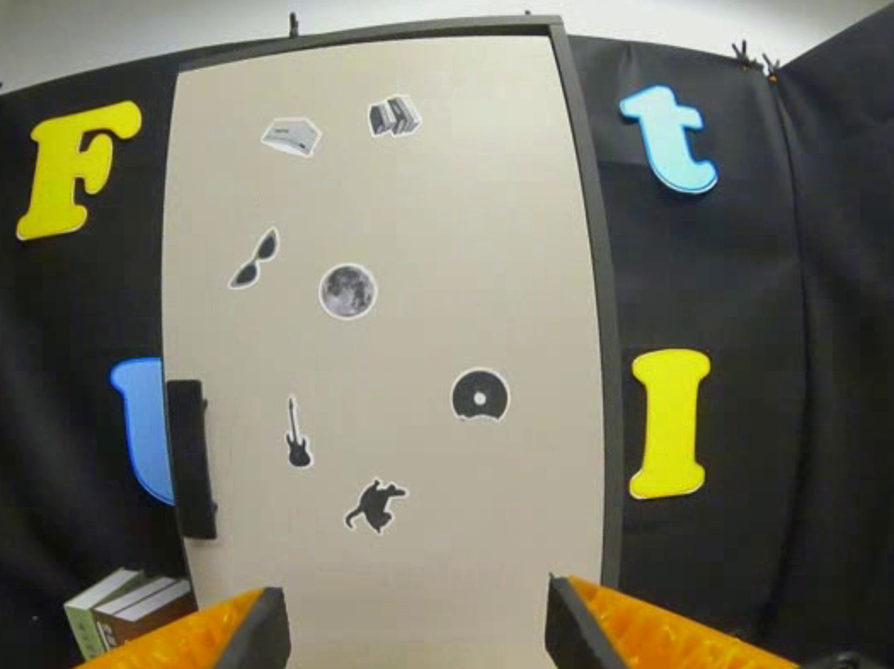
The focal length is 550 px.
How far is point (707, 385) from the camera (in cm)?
106.7
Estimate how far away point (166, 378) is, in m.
0.45
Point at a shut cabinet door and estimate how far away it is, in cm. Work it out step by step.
Location: (382, 399)
Edge pixels: (204, 409), (604, 381)
Size in pixels = sqrt((604 - 204)^2 + (409 - 381)^2) = 401 px
Physical size ≈ 32.7 cm
Depth = focal length * physical size / size in pixels = 550 * 32.7 / 401 = 44.9 cm
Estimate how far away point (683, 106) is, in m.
1.00
